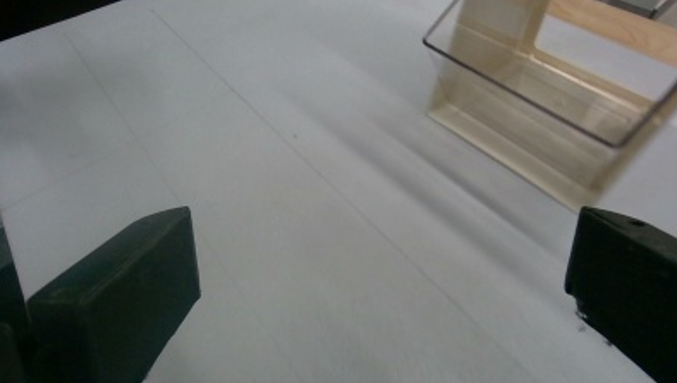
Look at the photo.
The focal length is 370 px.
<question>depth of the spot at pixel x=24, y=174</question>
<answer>11.7 in</answer>
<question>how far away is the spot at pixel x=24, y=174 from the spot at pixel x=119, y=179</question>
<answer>3.2 in</answer>
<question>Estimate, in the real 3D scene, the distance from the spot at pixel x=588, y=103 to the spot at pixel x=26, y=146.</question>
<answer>18.4 in</answer>
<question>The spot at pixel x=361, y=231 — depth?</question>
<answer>9.7 in</answer>
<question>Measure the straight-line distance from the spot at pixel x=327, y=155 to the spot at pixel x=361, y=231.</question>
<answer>2.8 in</answer>
